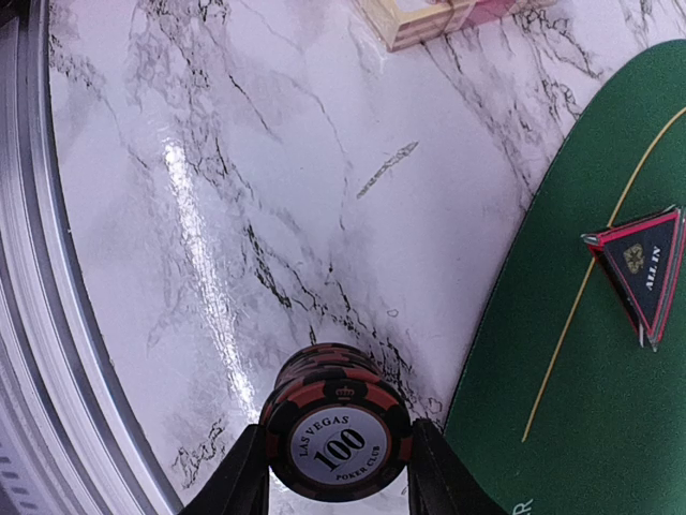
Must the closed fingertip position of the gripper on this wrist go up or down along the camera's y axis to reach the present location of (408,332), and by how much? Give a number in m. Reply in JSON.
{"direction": "up", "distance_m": 0.025}

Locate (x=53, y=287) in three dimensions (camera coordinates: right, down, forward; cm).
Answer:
(-11.5, 1.3, 12.1)

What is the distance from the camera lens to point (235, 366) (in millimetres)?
123

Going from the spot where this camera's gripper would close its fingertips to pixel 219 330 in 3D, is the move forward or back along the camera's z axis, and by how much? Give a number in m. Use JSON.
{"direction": "forward", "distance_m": 0.029}

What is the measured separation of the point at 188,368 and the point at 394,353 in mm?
75

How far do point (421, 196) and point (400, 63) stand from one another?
0.161ft

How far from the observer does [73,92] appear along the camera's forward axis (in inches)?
4.52

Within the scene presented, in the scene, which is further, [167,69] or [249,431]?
[167,69]

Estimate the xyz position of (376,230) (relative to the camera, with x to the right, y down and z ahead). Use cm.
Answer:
(1.4, -0.8, 12.2)

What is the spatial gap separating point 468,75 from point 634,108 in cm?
8.7

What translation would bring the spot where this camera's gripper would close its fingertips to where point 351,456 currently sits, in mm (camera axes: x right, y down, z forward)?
(3, 0, -8)

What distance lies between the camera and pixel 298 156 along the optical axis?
0.120m

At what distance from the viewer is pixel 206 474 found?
126 mm

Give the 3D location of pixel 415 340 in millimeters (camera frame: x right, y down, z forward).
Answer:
(28, 30, 124)

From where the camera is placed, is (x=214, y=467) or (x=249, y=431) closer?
(x=249, y=431)

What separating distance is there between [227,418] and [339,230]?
80mm

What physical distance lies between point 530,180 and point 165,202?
0.132m

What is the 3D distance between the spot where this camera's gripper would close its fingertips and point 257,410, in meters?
0.043

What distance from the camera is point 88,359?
0.402 ft

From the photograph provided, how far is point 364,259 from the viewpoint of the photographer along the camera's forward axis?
0.122 metres

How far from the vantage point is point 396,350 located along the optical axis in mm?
124

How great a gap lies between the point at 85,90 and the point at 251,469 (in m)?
0.147

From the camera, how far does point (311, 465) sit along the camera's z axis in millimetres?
85

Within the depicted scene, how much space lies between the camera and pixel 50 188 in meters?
0.118
